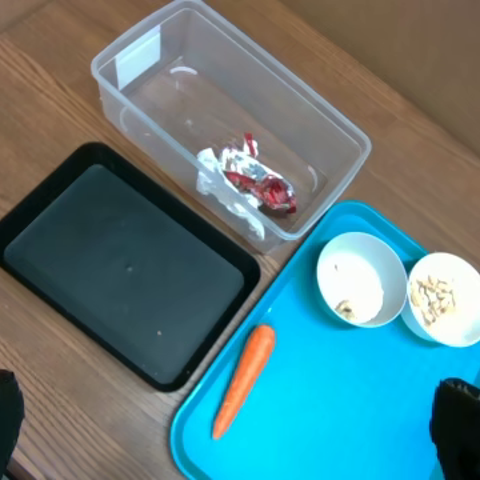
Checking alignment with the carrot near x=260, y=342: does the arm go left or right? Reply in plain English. To line up with the carrot near x=260, y=342, the gripper must shift right.
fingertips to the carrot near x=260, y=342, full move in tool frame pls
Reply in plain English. Using the gripper's own axes, the move from the fingertips to the carrot near x=260, y=342 is 37 millimetres to the right, 251 millimetres down and 326 millimetres forward.
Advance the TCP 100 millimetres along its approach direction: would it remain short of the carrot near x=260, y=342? yes
